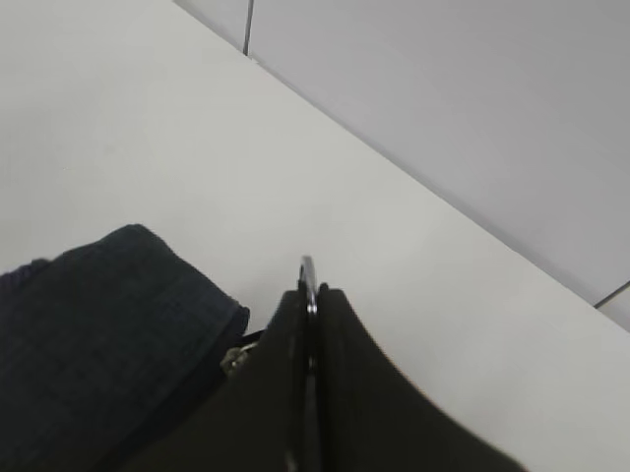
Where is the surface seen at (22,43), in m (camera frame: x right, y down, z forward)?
(-0.269, -0.159, 0.444)

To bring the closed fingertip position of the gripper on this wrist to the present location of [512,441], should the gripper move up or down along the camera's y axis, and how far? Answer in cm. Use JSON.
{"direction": "down", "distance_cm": 12.0}

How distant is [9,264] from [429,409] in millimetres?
336

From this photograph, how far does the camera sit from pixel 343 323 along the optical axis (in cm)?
9.8

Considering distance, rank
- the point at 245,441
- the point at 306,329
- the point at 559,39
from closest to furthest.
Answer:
the point at 245,441 → the point at 306,329 → the point at 559,39

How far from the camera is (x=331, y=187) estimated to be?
0.419 meters

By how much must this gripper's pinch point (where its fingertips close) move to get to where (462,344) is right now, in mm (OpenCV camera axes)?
(106, 67, 232)

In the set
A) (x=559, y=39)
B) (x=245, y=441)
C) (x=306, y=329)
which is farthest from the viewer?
(x=559, y=39)

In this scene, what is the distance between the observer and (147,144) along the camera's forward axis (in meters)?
0.407

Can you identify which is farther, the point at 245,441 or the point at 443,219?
the point at 443,219

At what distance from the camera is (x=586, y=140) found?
13.01 inches

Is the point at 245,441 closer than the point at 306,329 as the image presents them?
Yes

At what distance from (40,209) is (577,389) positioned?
40.7cm

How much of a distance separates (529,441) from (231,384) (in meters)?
0.311

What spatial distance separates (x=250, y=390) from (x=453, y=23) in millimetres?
332

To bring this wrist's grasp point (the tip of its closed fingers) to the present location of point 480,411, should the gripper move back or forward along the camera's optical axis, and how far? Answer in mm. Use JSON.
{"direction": "forward", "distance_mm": 205}

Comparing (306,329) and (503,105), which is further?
(503,105)

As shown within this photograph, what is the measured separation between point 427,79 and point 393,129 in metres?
0.061

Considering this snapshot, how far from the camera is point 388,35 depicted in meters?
0.381

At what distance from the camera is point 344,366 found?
0.272 feet

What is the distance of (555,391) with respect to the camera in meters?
0.345

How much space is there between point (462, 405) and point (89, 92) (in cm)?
39.2

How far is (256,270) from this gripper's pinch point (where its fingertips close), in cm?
24.1

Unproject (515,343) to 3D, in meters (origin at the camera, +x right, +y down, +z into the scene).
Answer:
(0.147, 0.093, 0.362)

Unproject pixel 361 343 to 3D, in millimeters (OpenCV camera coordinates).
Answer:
(8, 23, 90)

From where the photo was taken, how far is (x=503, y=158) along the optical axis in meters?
0.379

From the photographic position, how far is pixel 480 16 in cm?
33.0
